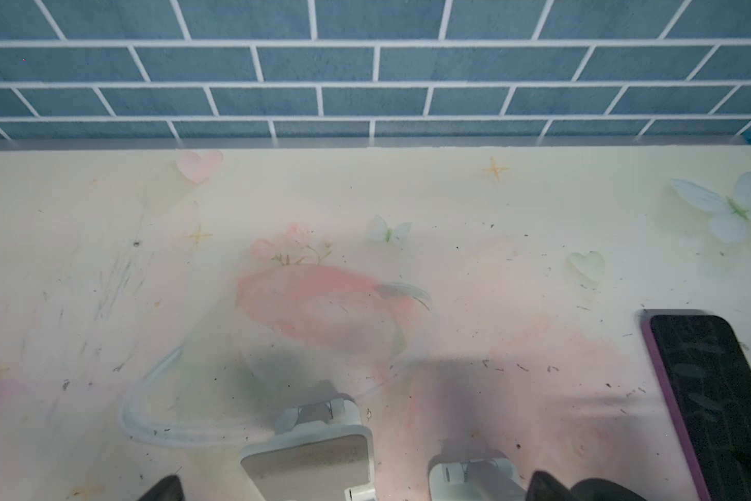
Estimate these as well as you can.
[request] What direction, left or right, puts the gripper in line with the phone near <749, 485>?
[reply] right
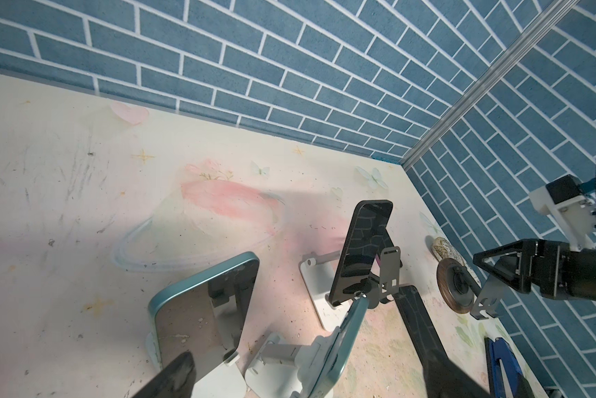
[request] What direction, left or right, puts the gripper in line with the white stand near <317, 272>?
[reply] right
